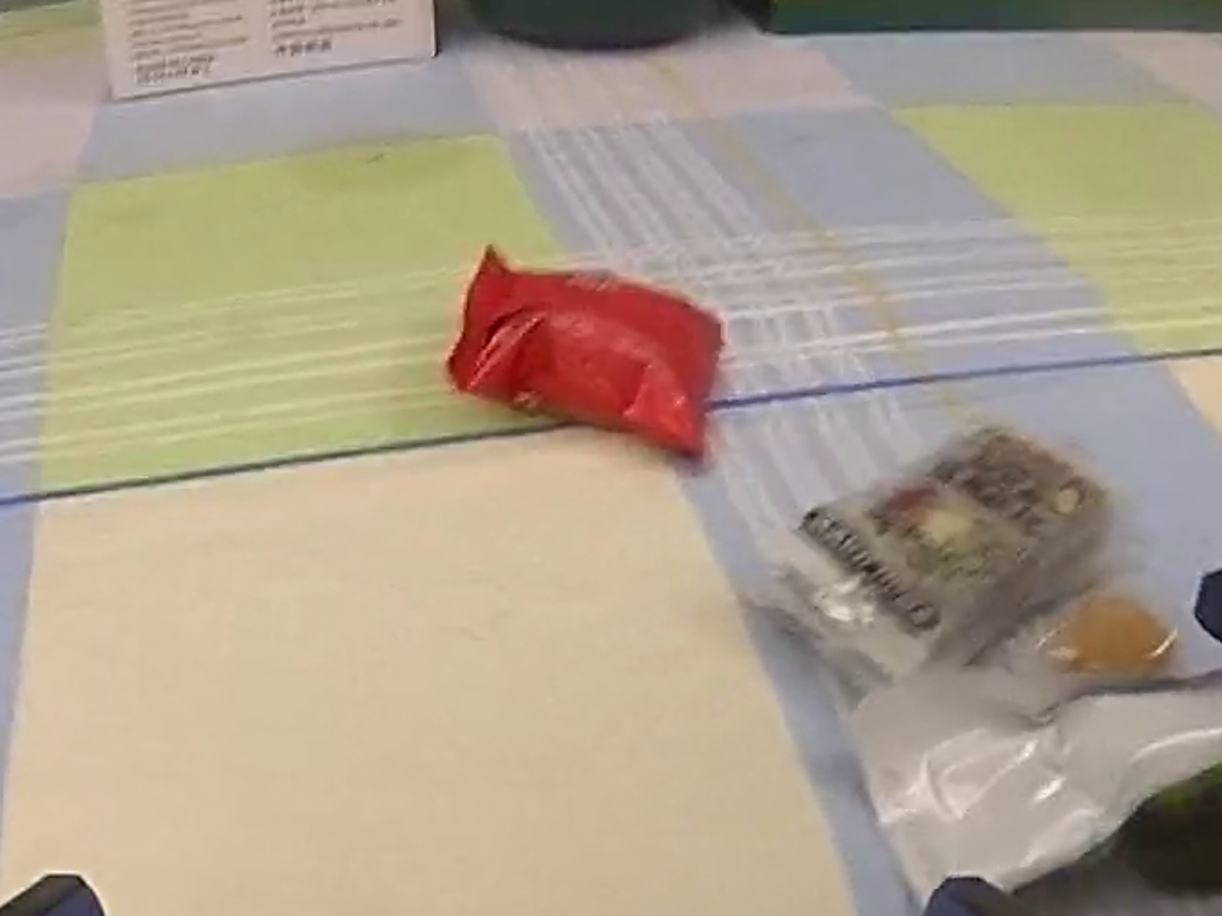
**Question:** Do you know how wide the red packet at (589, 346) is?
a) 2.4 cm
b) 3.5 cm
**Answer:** b)

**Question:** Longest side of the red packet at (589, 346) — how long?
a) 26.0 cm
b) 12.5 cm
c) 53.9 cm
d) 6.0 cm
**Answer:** d)

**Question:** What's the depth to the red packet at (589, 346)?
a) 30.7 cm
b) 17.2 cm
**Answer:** a)

